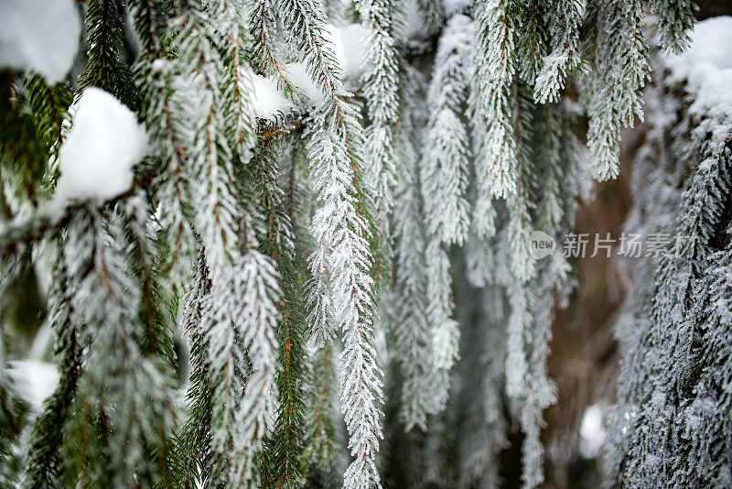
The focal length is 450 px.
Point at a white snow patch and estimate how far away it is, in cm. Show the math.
Position in the image: (100, 148)
Edges: (84, 199), (113, 97)
Size in the image = √((113 − 84)² + (199 − 97)²) = 106 px
Actual size ≈ 8.5 cm
Distance from the camera = focal length × actual size / size in the image = 450 × 8.5 / 106 = 36.1 cm
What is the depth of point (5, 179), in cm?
37.2
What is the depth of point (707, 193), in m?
0.456
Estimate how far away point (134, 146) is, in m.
0.369
